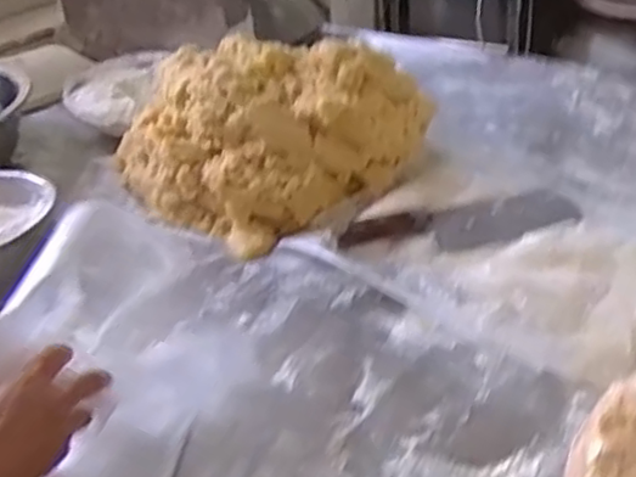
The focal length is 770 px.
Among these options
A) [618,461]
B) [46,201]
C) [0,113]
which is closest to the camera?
[618,461]

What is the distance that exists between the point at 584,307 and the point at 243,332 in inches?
13.83

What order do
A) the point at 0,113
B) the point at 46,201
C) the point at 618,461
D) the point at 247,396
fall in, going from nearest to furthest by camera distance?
1. the point at 618,461
2. the point at 247,396
3. the point at 46,201
4. the point at 0,113

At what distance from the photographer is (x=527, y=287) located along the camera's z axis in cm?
77.6

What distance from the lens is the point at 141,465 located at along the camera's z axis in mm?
705

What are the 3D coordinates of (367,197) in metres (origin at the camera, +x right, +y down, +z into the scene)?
(0.068, -0.054, 0.997)

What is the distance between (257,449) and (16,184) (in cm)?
52.4

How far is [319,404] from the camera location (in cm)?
73.9

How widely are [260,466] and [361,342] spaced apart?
0.176 metres

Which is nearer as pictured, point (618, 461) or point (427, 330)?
point (618, 461)

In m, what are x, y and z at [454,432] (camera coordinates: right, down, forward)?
(0.126, 0.175, 0.700)

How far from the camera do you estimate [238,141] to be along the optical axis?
959mm

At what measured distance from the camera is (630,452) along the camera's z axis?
0.551 meters

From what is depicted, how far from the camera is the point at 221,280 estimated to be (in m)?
0.928

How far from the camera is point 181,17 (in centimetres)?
132.2

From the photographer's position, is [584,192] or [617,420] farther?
[584,192]

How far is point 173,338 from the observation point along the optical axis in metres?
0.759

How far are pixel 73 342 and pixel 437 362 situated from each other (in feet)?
1.099

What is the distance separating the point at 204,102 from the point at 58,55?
559 mm

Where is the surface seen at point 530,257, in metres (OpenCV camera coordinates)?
(0.233, 0.020, 0.815)

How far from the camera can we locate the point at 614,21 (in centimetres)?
243.2

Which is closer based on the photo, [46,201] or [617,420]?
[617,420]

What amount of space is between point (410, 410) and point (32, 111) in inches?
35.15
